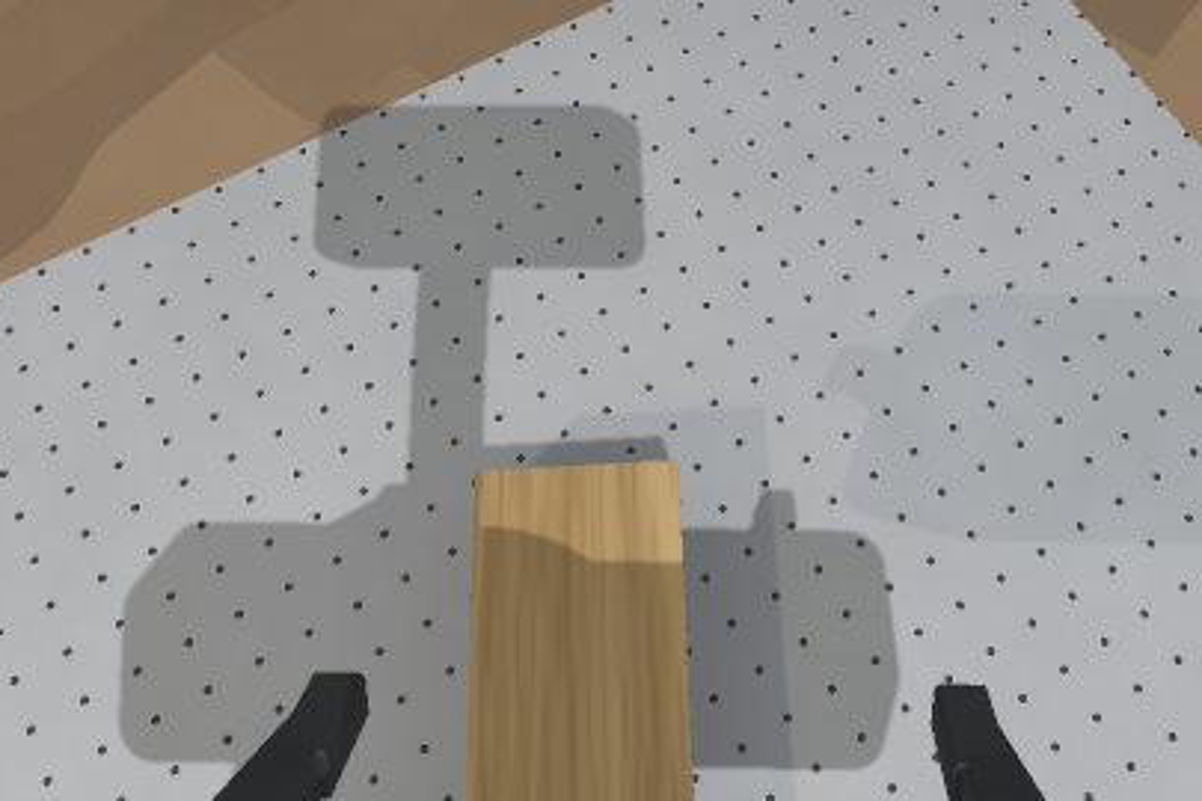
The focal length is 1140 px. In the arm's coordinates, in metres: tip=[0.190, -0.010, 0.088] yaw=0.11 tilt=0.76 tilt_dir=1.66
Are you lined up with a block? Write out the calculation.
Block: pixel (580, 740)
Spot straight below the gripper: (664, 732)
Gap right in the image: about -0.017 m
Gap up in the image: about -0.001 m
Image right, in the arm's axes = (cos(yaw), sin(yaw)) = (cos(0.11), sin(0.11)) = (0.994, 0.110)
Image up, in the arm's axes = (-sin(yaw), cos(yaw)) = (-0.110, 0.994)
Move = gap right * image right + gap up * image up = -0.017 * (0.994, 0.110) + (-0.001) * (-0.110, 0.994) = (-0.017, -0.003) m
Target = tip + move = (0.190, -0.010) + (-0.017, -0.003) = (0.173, -0.013) m
Distance to move = sqrt((-0.017)^2 + (-0.003)^2) = 0.017 m
Lined up (within 0.02 m)? 0.017 < 0.02, so yes
